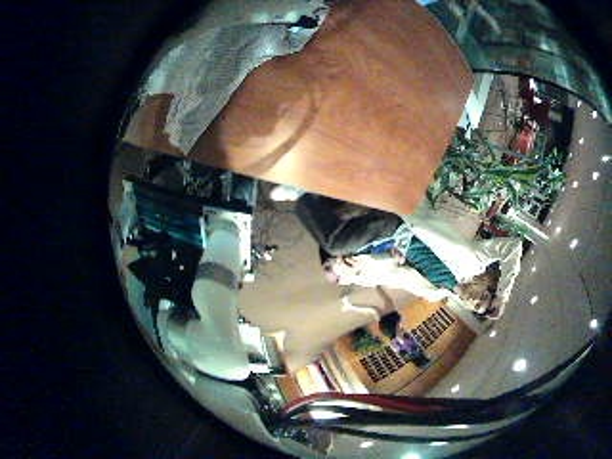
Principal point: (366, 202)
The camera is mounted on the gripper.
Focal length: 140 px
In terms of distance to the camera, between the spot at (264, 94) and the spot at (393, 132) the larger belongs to the spot at (393, 132).
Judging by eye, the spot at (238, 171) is 19.8 centimeters from the camera.
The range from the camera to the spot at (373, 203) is 39.1 centimeters.
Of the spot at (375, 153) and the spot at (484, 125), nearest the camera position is the spot at (375, 153).
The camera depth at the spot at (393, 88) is 26.6 centimeters.
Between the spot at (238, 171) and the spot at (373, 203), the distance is 32.1 centimeters.
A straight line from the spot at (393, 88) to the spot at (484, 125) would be 307.4 centimeters long.
